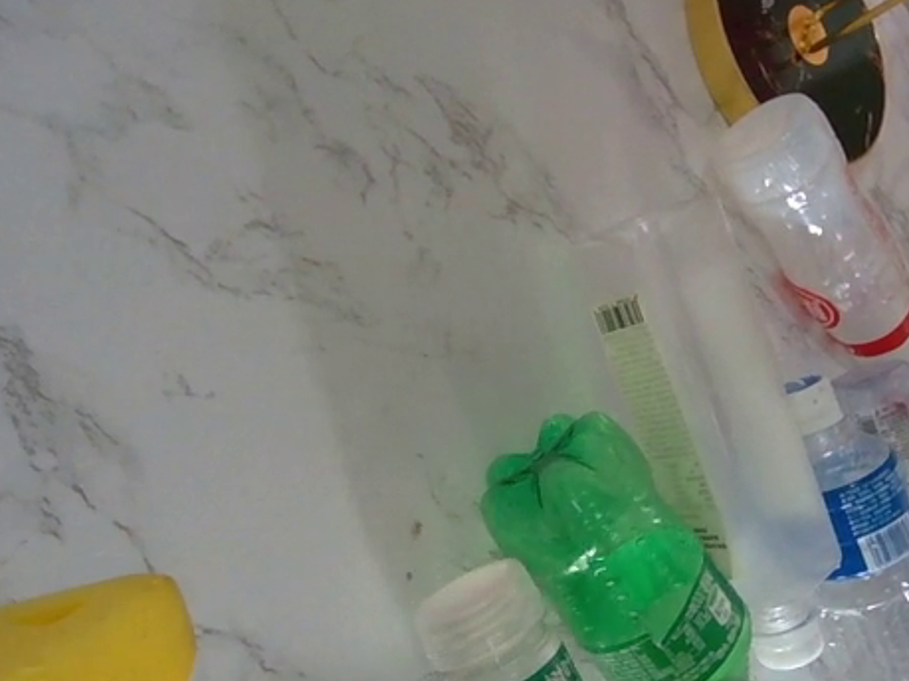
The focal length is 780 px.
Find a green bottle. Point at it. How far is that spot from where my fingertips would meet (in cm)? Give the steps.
Where the fingertips would meet: at (579, 620), depth ≈ 9.5 cm
Green bottle: at (577, 509), depth ≈ 26.4 cm
Ahead = object depth - fingertip depth = 26.4 - 9.5 = 16.9 cm
Right of the fingertips ≈ 0.1 cm
Down from the fingertips ≈ 1.5 cm
Straight-line distance = √(ahead² + right² + down²) = √(16.9² + 0.1² + 1.5²) = 17.0 cm
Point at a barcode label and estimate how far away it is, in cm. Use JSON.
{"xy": [620, 313], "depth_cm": 31.5}
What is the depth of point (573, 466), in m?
0.268
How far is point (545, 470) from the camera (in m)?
0.269
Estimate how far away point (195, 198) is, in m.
0.254
